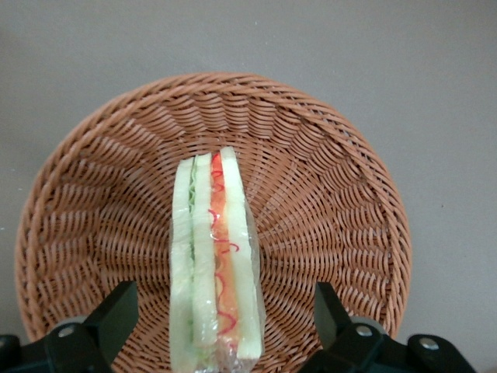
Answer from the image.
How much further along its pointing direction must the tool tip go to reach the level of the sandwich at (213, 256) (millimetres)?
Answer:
Looks like 11 mm.
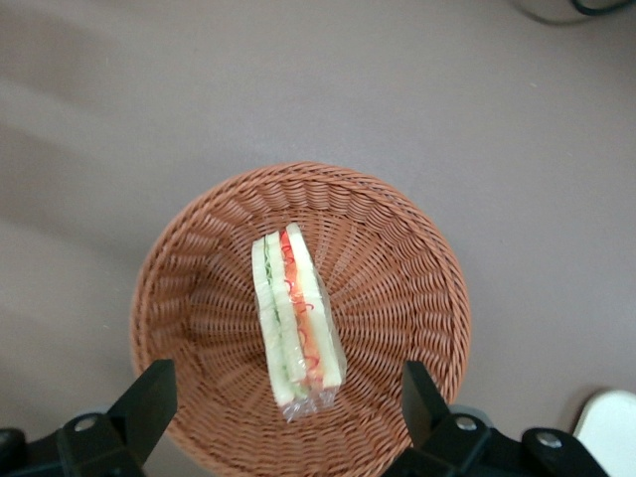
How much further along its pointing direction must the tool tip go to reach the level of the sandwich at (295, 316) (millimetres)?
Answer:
Looks like 117 mm.
